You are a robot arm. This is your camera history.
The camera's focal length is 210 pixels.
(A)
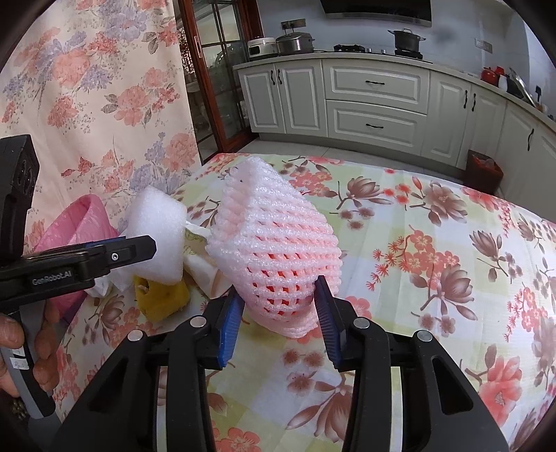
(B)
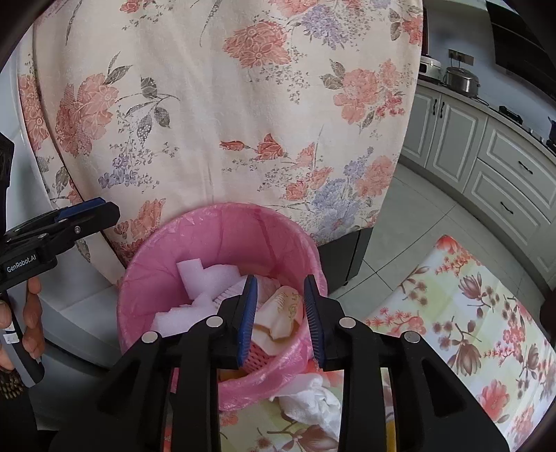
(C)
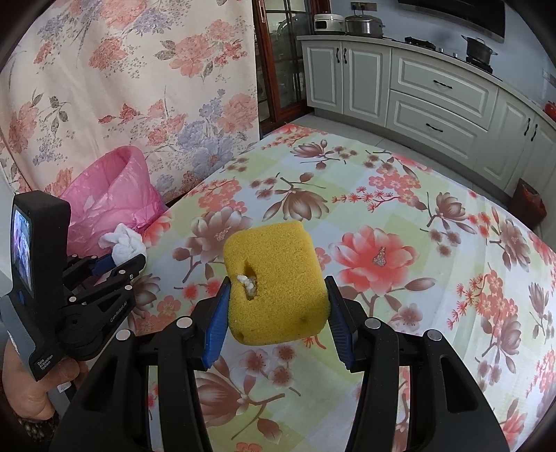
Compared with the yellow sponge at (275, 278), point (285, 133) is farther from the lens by twenty-four centimetres.
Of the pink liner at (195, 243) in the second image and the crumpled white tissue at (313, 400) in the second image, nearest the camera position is the crumpled white tissue.
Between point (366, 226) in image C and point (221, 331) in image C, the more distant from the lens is point (366, 226) in image C.
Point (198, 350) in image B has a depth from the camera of six centimetres.
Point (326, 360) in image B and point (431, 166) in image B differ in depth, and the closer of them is point (326, 360) in image B.
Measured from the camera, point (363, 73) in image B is twenty-eight centimetres away.
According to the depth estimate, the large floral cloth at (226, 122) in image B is twenty-six centimetres from the camera.
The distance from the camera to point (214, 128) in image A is one hundred seventy-four centimetres.
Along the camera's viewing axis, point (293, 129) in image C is thirty-six centimetres out.
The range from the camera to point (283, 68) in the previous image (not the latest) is twenty-two centimetres.
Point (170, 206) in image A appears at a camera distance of nineteen centimetres.
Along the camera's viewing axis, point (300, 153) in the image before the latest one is thirty-two centimetres out.
